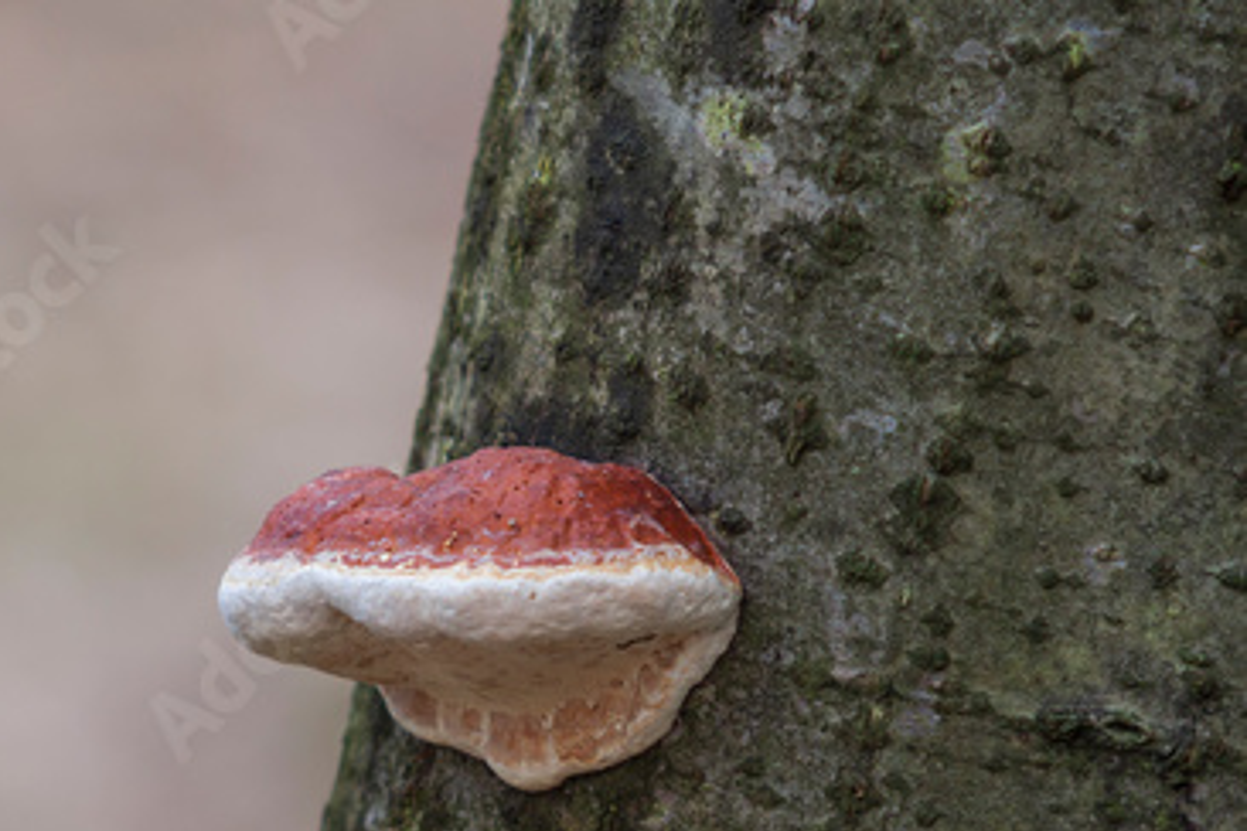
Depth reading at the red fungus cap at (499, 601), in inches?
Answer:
16.6 inches.
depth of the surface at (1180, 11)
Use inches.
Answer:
16.7 inches.
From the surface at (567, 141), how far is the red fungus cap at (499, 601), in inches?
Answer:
3.8 inches.
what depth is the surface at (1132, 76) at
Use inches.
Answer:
16.7 inches.
